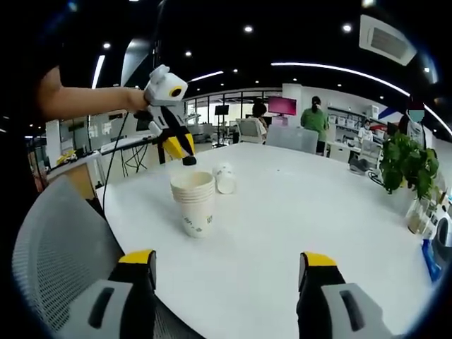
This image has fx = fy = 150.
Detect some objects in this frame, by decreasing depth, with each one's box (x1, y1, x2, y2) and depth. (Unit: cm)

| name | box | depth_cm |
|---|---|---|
| pink screen monitor | [268, 97, 297, 116] | 261.0 |
| gray mesh chair | [236, 119, 264, 143] | 216.1 |
| gray mesh chair | [266, 124, 319, 154] | 107.3 |
| white paper cup | [213, 162, 233, 178] | 44.1 |
| white paper cup | [216, 172, 236, 194] | 40.6 |
| white paper cup | [171, 172, 215, 194] | 26.7 |
| white paper cup | [179, 194, 215, 238] | 23.7 |

